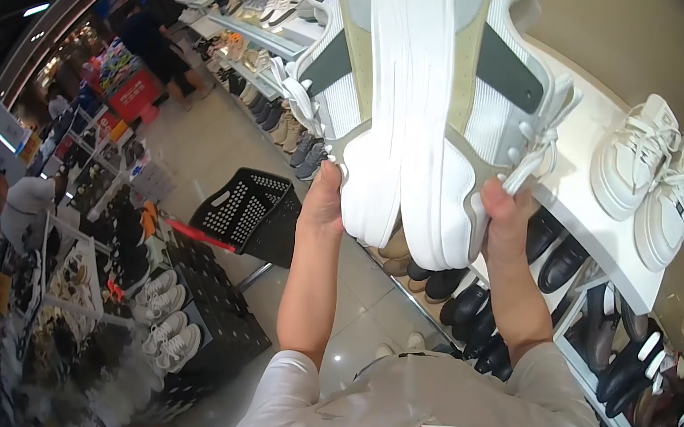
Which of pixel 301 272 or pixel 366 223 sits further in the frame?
pixel 301 272

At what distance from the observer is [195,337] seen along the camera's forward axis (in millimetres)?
899

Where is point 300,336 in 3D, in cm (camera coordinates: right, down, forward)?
(-5.9, 17.2, 35.3)

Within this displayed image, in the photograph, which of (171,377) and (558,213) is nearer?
(558,213)

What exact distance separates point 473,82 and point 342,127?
0.11 meters

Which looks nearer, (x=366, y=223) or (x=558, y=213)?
(x=366, y=223)

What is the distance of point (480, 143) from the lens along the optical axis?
0.540ft

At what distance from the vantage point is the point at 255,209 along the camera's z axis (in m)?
1.55

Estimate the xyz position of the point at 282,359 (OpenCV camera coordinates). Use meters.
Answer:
(-0.083, 0.199, 0.330)

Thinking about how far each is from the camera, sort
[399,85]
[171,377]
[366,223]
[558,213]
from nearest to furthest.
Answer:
[399,85]
[366,223]
[558,213]
[171,377]

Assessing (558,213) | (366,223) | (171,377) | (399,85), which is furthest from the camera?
(171,377)

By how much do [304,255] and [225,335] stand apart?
968 millimetres

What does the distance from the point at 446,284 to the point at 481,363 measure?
1.408 feet

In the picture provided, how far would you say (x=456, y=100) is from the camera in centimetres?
17.0

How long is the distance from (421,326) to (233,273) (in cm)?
122.4

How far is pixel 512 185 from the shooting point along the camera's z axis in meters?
0.15

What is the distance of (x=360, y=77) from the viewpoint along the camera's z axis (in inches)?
8.19

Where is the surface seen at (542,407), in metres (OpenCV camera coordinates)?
(0.212, 0.209, 0.176)

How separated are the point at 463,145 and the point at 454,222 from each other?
56 mm

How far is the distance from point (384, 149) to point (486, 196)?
0.288 feet

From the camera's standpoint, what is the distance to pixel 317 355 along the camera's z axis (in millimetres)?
365

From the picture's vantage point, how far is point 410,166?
0.645 feet

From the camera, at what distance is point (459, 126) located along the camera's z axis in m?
0.17
